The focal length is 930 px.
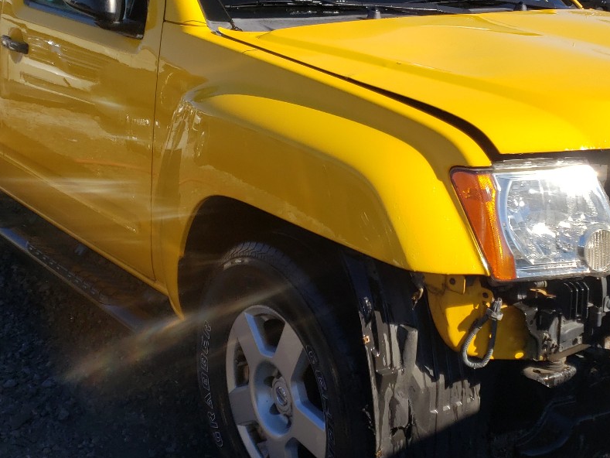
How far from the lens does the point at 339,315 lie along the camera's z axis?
2394mm

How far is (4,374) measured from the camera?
389 cm

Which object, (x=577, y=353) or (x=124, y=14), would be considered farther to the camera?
(x=124, y=14)

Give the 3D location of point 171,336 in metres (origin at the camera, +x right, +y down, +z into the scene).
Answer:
(-0.54, 0.43, 3.87)

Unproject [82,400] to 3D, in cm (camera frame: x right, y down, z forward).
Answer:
(-85, 65, 369)

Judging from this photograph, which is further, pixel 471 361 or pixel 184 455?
pixel 184 455

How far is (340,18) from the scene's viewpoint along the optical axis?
3064 mm

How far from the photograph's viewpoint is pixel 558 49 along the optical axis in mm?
2671

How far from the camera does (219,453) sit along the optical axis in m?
2.99

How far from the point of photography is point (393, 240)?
6.70 feet

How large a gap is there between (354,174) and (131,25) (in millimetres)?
1244

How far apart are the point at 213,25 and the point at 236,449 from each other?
130cm

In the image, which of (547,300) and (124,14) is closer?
(547,300)

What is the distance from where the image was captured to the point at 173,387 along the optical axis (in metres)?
3.74

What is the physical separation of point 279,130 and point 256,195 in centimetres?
20

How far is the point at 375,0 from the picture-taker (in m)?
3.26

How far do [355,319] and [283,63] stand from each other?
2.39ft

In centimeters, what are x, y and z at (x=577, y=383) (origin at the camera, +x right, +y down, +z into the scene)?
(69, 39, 232)

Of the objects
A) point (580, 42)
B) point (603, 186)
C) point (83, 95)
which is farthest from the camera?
point (83, 95)

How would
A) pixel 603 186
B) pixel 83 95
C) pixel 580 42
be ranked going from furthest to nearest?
pixel 83 95 > pixel 580 42 > pixel 603 186

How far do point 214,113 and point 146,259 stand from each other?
77cm

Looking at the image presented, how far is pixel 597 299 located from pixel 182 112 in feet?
4.34

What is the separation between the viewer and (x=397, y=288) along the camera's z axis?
2229 millimetres
